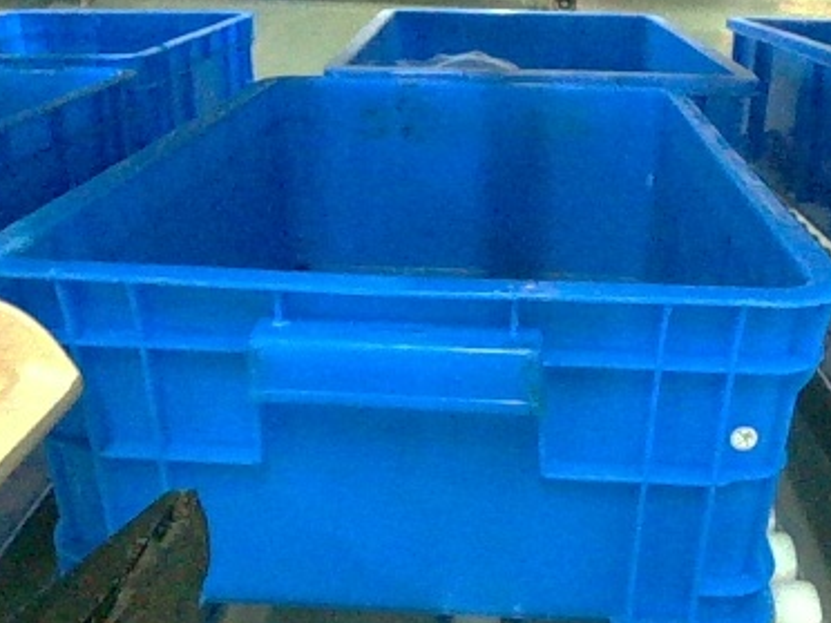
1. What distance is the blue crate at (423, 347) from the robot's fingertips in centimetres? Leave out the unit.
20.8
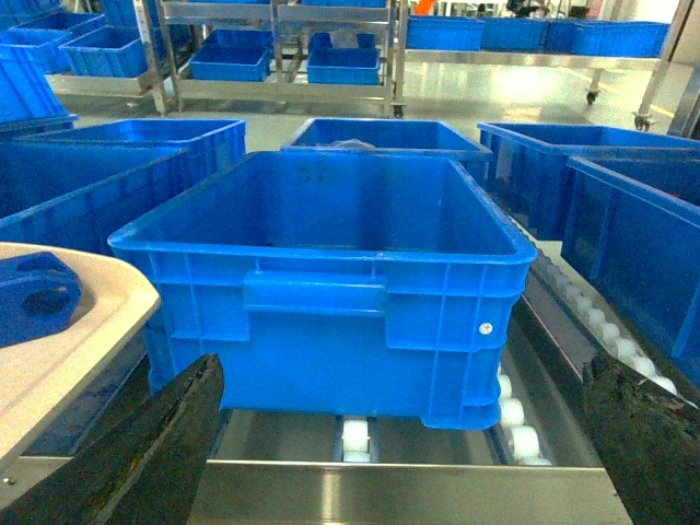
2. What distance is the crate at (329, 284) from the robot's fingertips in centimetres? Leave out the unit.
20.8
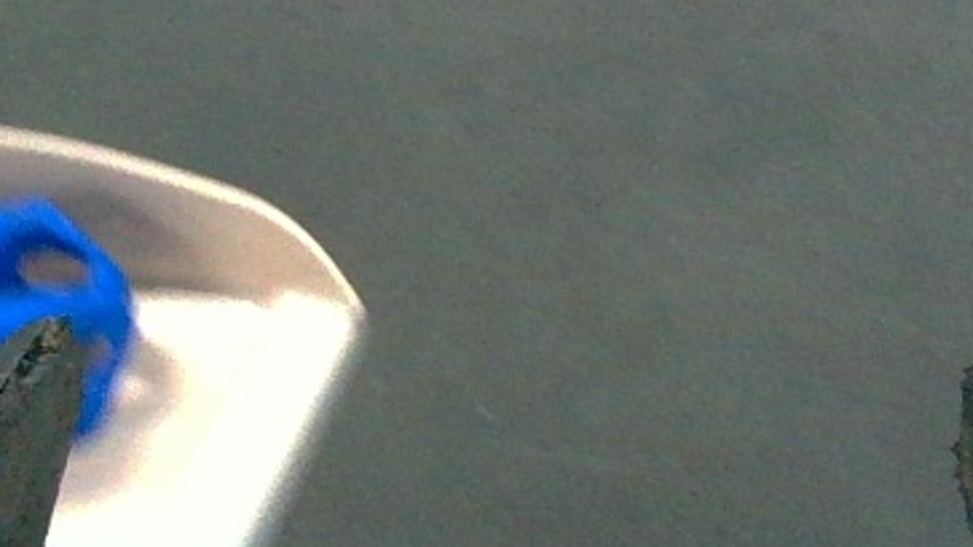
3. What distance is the tray at (215, 427) from the robot's fingertips in centimetres? Leave out the unit.
16.7
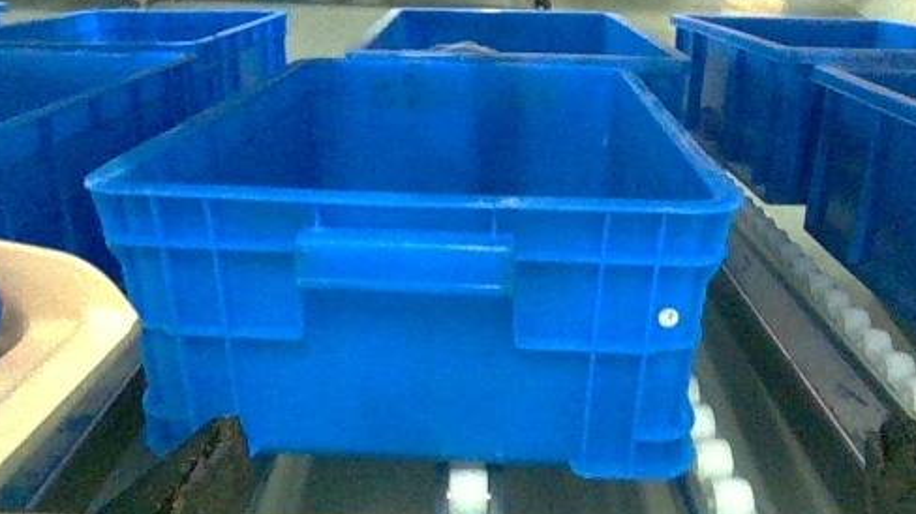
4. What distance is the tray from the robot's fingertips in centimetres? Leave out the unit.
28.9
